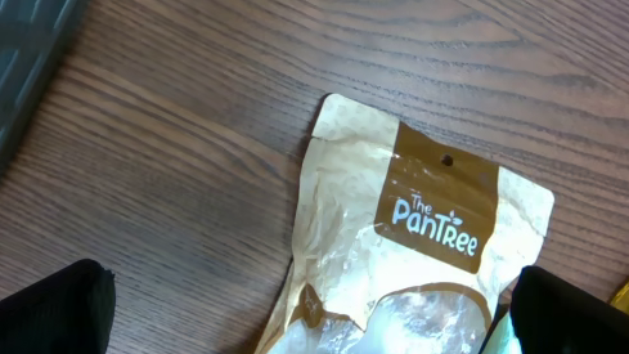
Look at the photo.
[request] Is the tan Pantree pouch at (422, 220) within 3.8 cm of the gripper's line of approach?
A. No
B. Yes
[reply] A
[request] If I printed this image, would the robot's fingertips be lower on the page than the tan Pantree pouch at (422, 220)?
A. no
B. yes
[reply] B
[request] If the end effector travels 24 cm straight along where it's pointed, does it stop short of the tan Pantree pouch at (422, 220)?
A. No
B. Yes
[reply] A
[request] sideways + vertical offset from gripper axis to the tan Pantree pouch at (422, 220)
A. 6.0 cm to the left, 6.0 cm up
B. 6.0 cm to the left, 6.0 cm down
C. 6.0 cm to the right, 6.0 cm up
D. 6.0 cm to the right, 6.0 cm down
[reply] D
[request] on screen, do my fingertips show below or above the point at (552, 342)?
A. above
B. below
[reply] A
